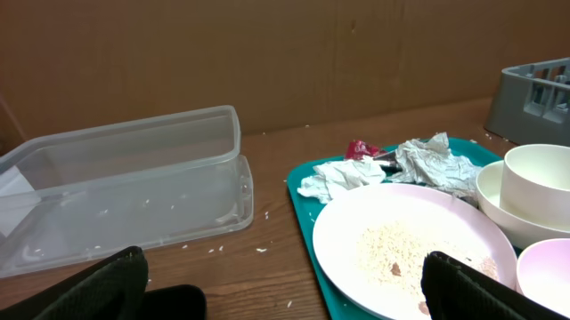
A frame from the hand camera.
Query: To push the cup off the nearer of the photo's left and right edges, which side of it do I poke, left or right?
Result: left
Query: In a 180-degree rotated copy of this photo, is the gripper to the left of the cup?
Result: no
